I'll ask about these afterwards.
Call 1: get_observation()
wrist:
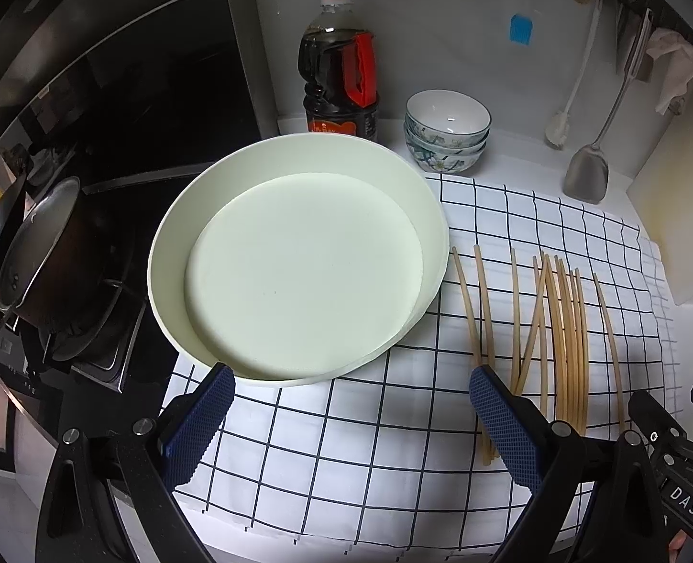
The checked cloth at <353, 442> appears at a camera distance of twenty-three centimetres.
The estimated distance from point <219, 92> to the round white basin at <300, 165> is sixteen centimetres.
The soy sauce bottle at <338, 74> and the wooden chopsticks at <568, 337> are forty centimetres apart.
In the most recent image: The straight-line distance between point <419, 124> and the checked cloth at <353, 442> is thirty-six centimetres.
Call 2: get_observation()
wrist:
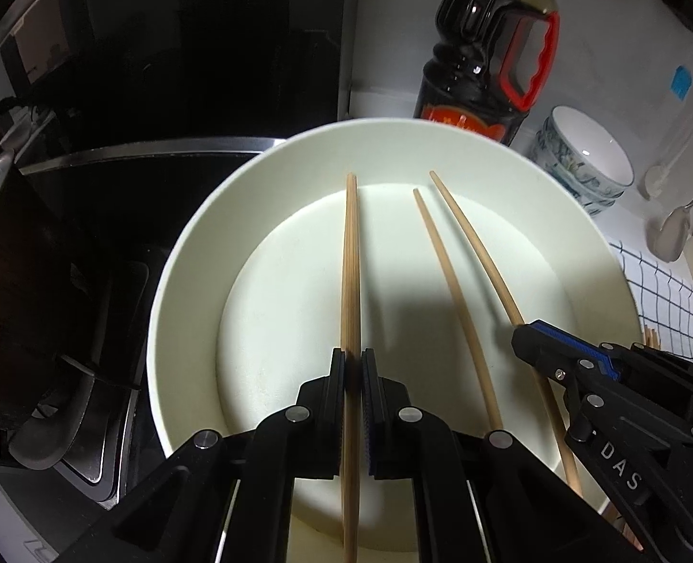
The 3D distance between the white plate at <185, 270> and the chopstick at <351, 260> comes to ten centimetres.
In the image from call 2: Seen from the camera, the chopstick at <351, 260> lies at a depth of eighteen centimetres.
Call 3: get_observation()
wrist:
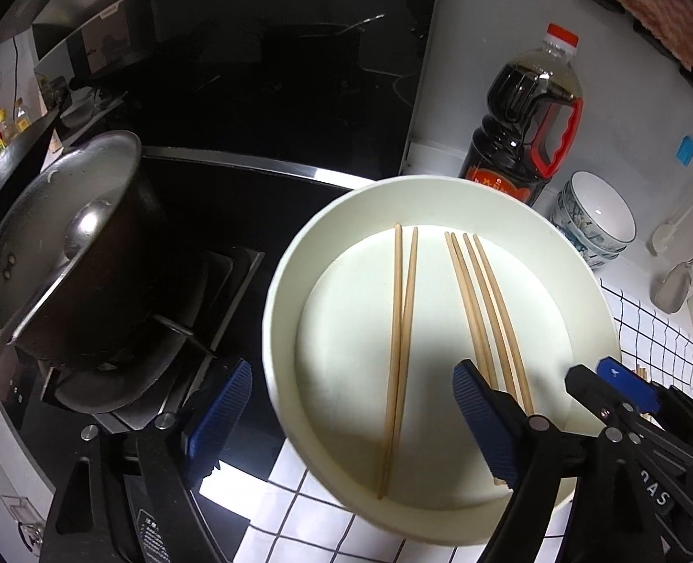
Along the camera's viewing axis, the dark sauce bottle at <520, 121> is twenty-one centimetres out.
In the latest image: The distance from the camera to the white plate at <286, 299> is twenty centimetres.
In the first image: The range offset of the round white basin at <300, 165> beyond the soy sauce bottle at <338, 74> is seven centimetres.
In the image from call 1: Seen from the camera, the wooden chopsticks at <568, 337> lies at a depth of twenty-six centimetres.
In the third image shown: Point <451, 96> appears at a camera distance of thirty centimetres.
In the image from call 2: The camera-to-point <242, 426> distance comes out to fourteen centimetres.
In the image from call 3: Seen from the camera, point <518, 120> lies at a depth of twenty-one centimetres.
